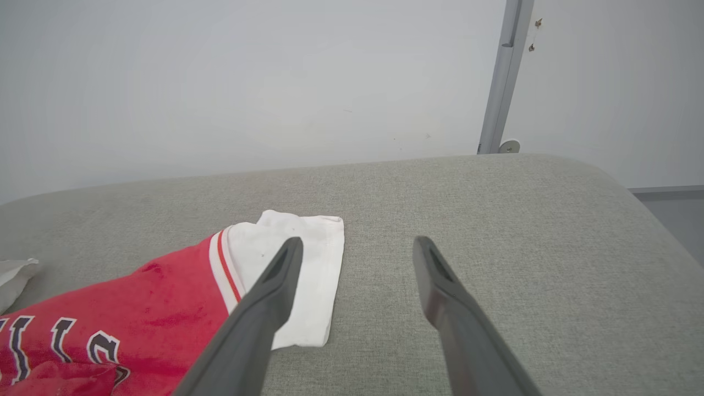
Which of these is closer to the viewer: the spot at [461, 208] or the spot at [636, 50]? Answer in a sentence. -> In the comparison between the spot at [461, 208] and the spot at [636, 50], the closer to the camera is the spot at [461, 208].
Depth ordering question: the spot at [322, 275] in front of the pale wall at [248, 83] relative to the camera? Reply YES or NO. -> YES.
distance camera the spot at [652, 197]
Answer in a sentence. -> In this image, the depth of the spot at [652, 197] is roughly 712 mm.
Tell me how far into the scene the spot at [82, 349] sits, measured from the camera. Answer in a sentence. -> The z-distance from the camera to the spot at [82, 349] is 183 mm.
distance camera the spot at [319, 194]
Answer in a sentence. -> The distance between the lens and the spot at [319, 194] is 350 mm.
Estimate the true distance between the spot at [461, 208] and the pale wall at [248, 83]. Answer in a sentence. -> As the crow flies, the spot at [461, 208] to the pale wall at [248, 83] is 406 mm.
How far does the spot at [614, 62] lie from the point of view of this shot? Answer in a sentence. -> From the lens, the spot at [614, 62] is about 499 mm away.
